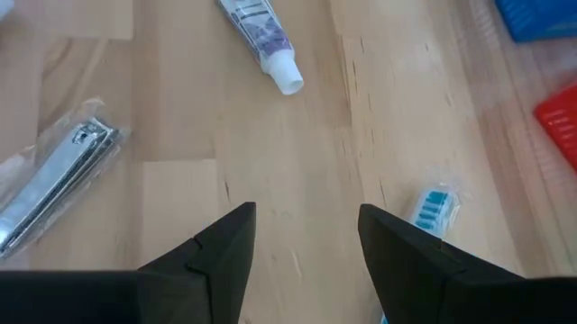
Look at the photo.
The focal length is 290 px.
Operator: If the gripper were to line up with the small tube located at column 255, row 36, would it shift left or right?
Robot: I'd say left.
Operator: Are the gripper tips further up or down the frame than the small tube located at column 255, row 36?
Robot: In the frame, the gripper tips appear further down.
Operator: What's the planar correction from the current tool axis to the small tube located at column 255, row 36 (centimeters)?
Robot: Move 3.0 cm left and 6.6 cm up.
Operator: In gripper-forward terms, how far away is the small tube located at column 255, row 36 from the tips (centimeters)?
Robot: The small tube located at column 255, row 36: 10.1 cm.
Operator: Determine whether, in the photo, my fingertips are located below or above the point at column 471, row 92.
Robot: In the photo, the fingertips are below the point at column 471, row 92.
